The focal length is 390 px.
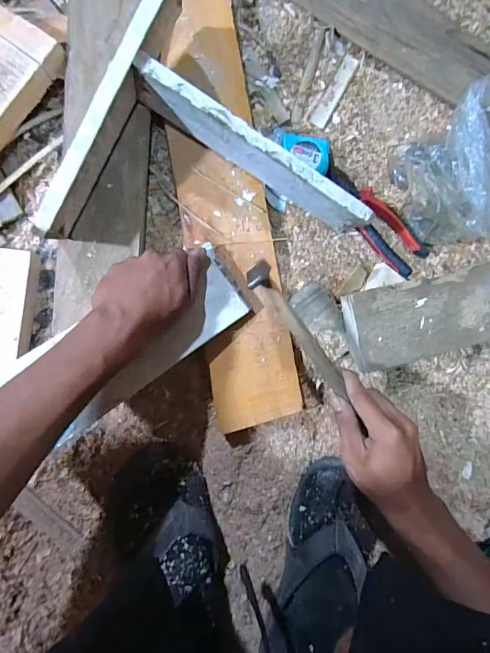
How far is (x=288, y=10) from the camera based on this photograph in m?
0.492

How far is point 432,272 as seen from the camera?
49.6 cm

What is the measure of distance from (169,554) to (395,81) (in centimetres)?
65.2

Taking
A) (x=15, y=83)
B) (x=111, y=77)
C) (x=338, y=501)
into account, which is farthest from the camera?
(x=338, y=501)

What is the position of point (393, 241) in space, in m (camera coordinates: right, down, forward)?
(0.192, -0.110, 0.500)

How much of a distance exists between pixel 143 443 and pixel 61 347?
21.0cm

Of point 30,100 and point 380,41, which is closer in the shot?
point 30,100

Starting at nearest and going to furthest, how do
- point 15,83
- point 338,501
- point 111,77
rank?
point 111,77 < point 15,83 < point 338,501

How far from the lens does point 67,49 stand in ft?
1.388

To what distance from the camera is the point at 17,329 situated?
1.385ft

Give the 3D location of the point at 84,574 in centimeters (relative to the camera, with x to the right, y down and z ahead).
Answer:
(-18.9, 29.2, 45.6)

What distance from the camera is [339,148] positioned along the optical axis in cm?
50.1

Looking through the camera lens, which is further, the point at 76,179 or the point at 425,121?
the point at 425,121

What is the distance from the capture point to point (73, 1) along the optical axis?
0.415m

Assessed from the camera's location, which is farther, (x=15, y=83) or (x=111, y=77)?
(x=15, y=83)

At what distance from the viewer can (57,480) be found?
456mm

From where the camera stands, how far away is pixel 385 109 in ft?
1.686

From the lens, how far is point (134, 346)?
34.9 centimetres

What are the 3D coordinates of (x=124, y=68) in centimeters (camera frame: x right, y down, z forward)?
(-10.5, -22.6, 33.9)

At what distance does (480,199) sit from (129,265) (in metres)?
0.392

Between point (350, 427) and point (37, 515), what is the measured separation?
0.372 m

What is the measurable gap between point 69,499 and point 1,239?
1.049 feet

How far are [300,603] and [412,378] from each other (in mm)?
301
